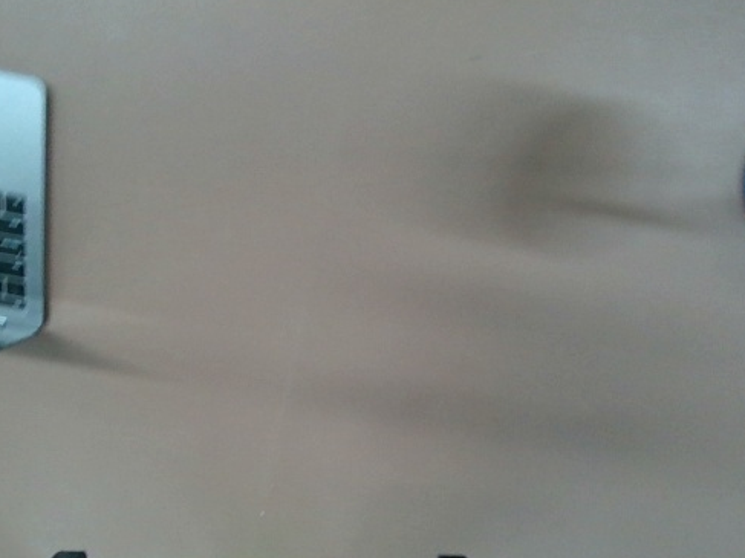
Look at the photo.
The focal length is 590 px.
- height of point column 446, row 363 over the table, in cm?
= 0.0
